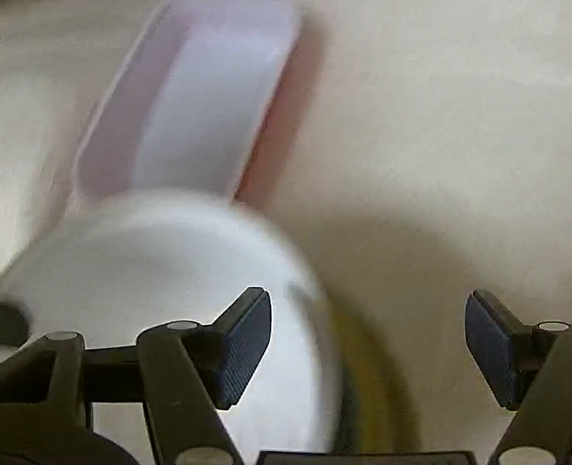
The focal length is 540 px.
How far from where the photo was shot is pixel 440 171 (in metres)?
0.305

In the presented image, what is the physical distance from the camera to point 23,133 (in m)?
0.386

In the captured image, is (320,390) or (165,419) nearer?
(165,419)

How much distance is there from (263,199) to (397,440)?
16.3cm

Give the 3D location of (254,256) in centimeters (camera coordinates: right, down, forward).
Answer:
(-1.0, 0.8, 17.8)

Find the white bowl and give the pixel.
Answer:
(168,285)

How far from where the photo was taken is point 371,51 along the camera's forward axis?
0.355m

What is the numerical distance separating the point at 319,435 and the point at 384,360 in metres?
0.125

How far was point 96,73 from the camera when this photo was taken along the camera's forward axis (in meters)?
0.391

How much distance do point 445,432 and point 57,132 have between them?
0.322 m

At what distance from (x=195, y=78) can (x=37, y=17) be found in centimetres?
18.7

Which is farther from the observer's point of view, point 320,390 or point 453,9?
point 453,9

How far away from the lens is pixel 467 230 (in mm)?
285

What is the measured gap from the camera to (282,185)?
1.096 ft

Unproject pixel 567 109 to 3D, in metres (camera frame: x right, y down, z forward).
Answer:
(0.170, -0.072, 0.293)

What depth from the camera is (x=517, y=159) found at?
0.959 feet

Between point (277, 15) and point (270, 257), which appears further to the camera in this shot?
point (277, 15)

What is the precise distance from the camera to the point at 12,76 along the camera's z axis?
417 millimetres
